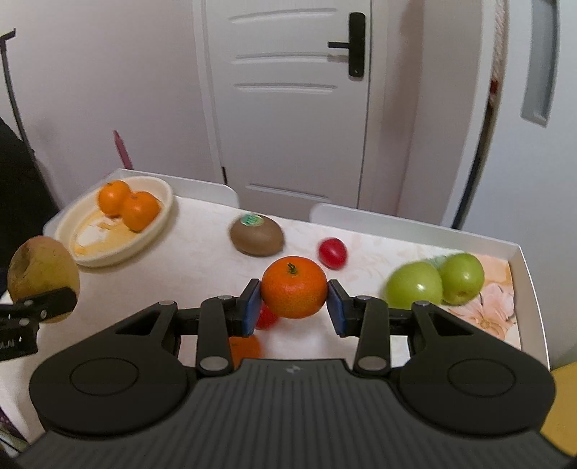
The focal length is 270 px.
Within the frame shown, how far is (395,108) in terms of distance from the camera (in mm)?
937

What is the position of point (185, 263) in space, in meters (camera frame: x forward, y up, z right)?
(0.288, -0.044, -0.121)

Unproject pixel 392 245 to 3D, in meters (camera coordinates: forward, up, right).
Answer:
(0.295, -0.023, 0.116)

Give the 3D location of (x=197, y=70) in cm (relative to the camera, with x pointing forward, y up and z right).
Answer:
(109.2, 75.0, -45.8)

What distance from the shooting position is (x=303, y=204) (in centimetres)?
140.5

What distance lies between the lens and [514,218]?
0.940 feet

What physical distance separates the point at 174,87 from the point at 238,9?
0.452 m

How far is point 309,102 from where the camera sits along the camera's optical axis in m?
1.054

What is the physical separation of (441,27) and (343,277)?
1.718 feet

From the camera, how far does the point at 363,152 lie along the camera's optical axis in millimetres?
1108

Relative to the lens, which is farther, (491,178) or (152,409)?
(491,178)

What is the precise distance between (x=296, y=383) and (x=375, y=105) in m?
1.091

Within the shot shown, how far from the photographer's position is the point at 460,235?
261 millimetres

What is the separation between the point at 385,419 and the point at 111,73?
3.529 feet

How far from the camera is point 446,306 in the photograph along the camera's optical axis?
0.753 ft

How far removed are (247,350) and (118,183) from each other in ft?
1.045

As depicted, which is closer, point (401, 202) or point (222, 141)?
point (401, 202)

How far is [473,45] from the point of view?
0.209 meters

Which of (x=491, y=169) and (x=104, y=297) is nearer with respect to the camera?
(x=104, y=297)

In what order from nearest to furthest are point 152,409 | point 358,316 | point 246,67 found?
1. point 152,409
2. point 358,316
3. point 246,67

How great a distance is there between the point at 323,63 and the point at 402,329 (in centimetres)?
108.5

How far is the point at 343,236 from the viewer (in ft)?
1.017

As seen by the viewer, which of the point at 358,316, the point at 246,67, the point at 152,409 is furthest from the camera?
the point at 246,67
